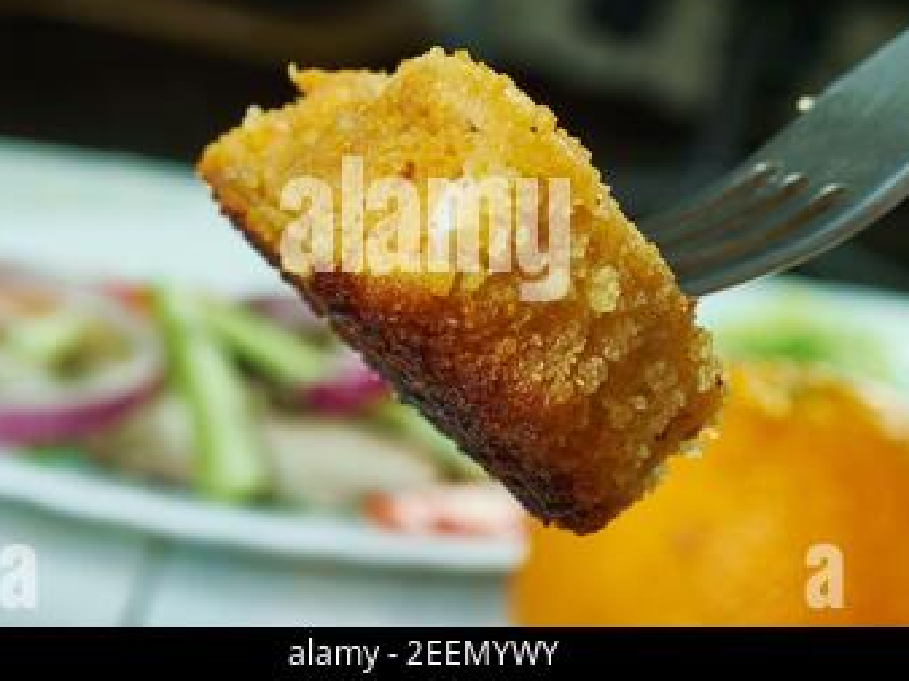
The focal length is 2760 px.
What's the spatial distance between the sliced red onion at 79,394 and the fried fish cake at 474,313? Answer: My estimate is 241mm.
how far away is the fried fish cake from the camera in this shot Answer: The depth is 285mm.
Estimate the real-world distance between the spot at 302,380 and the spot at 49,437. Answer: I get 61mm.
I want the one farther from the camera, the sliced red onion at 79,394 or the spot at 899,545. Answer: The sliced red onion at 79,394, by depth.
what depth is the spot at 49,437 at Answer: I'd say 503mm.
I'd like the distance from the camera to the spot at 60,370. Answer: About 533mm.
For this image, is the spot at 302,380 less than 800mm away from the camera? Yes or no? Answer: yes
